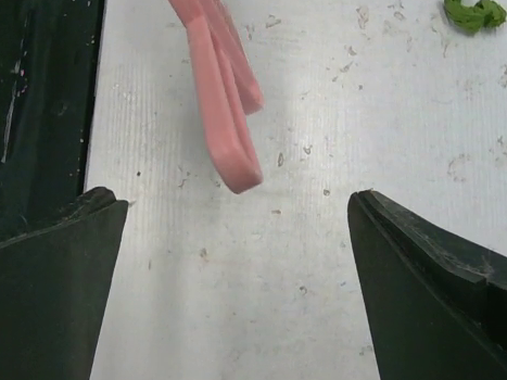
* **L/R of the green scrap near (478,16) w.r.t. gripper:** right
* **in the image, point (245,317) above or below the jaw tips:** below
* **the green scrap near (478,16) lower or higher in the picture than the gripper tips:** higher
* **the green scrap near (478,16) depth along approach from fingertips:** 25 cm
